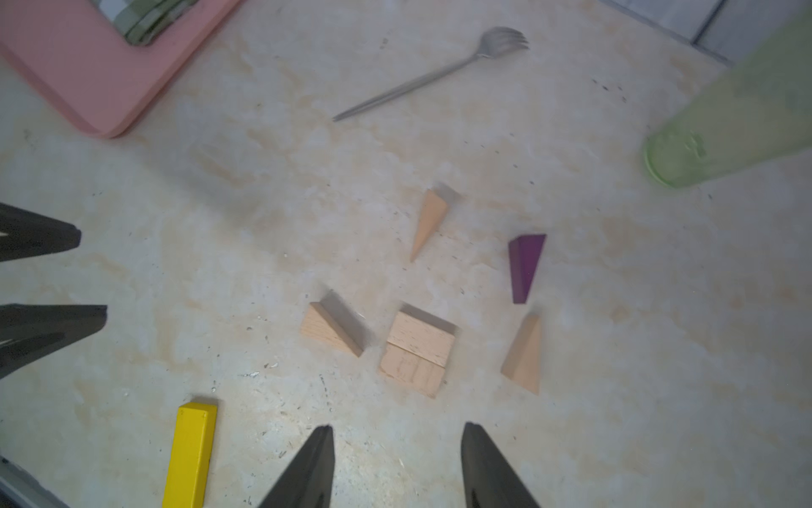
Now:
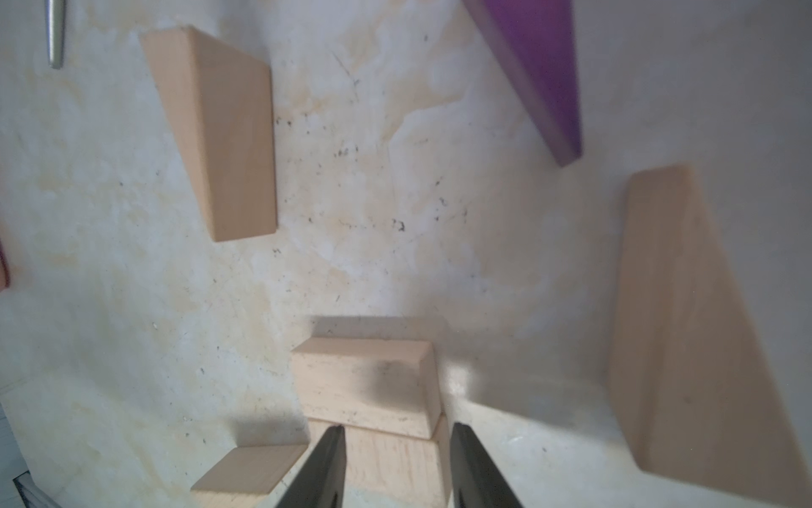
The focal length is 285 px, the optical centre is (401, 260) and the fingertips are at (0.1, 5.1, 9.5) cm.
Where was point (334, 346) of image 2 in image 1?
[418, 317]
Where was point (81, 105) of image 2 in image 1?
[334, 144]
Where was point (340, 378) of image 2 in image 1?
[417, 330]
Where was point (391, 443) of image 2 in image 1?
[426, 364]
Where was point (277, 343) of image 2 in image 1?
[376, 305]
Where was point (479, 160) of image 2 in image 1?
[494, 288]
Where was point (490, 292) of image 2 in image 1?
[481, 327]
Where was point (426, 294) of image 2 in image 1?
[460, 318]
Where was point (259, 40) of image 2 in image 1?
[448, 205]
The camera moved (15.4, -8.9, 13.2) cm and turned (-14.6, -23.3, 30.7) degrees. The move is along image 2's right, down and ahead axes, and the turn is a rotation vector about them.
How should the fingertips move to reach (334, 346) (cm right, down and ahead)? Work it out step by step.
In image 1: (418, 317)
Lens distortion: small
Corrected for the turn = (418, 317) rotated by (14.6, 23.3, -30.7) degrees = (549, 197)
Parallax in x = 549 - 334 = 215 px
Pixels from centre = 549 - 401 = 148 px
Depth = (focal length · move right - pixels from centre · move ahead) / parallax = (285 · 15.4 - 148 · 13.2) / 215 = (4389 - 1953.6) / 215 = 2435.4 / 215 = 11.3 cm
Right of the camera ≈ -2.7 cm
Down from the camera ≈ 3.2 cm
Offset = (right, down, depth) - fingertips = (-2.7, 3.2, 11.3) - (0.1, 5.1, 9.5) = (-2.8, -1.9, 1.8) cm
Between the fingers? no
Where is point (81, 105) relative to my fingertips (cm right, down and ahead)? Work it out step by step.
In image 1: (334, 144)
Lens distortion: small
Corrected for the turn = (334, 144) rotated by (14.6, 23.3, -30.7) degrees = (372, 86)
Parallax in x = 372 - 81 = 291 px
Pixels from centre = 372 - 401 = -29 px
Depth = (focal length · move right - pixels from centre · move ahead) / parallax = (285 · 15.4 - (-29) · 13.2) / 291 = (4389 - (-382.8)) / 291 = 4771.8 / 291 = 16.4 cm
Right of the camera ≈ -18.4 cm
Down from the camera ≈ -8.4 cm
Offset = (right, down, depth) - fingertips = (-18.4, -8.4, 16.4) - (0.1, 5.1, 9.5) = (-18.5, -13.5, 6.9) cm
Between the fingers? no
